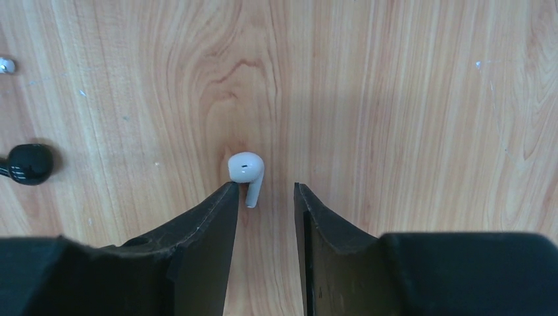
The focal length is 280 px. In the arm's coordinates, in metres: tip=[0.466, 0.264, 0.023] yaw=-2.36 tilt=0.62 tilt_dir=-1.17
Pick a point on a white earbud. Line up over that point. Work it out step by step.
White earbud: pixel (245, 162)
Going straight down, the gripper lands at: (263, 187)
Gap right in the picture ≈ -0.009 m
Gap up in the picture ≈ 0.015 m
Picture right, in the arm's axes = (cos(yaw), sin(yaw)) = (cos(-2.36), sin(-2.36)) = (-0.710, -0.704)
Picture up, in the arm's axes = (-sin(yaw), cos(yaw)) = (0.704, -0.710)
Move = gap right · picture right + gap up · picture up = -0.009 · (-0.710, -0.704) + 0.015 · (0.704, -0.710) = (0.017, -0.004) m
Goal = tip + move = (0.466, 0.264) + (0.017, -0.004) = (0.483, 0.260) m
Distance to move = √(0.017² + (-0.004)²) = 0.017 m
Lined up already (within 0.02 m)? 0.017 < 0.02, so yes
